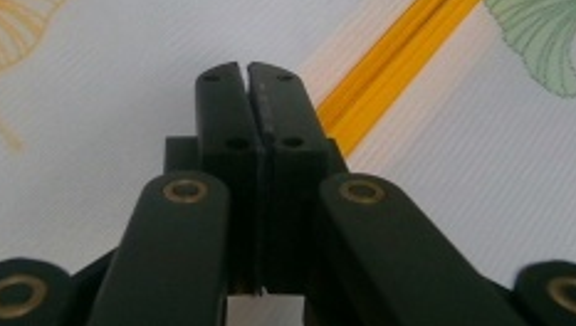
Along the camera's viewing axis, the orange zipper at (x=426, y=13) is 129 mm out.
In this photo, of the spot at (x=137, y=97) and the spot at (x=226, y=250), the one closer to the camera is the spot at (x=226, y=250).
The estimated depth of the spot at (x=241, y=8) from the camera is 119 mm.
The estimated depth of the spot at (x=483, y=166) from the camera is 123 mm.
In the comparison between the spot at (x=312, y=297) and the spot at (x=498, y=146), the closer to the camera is the spot at (x=312, y=297).
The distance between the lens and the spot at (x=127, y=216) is 103 mm.
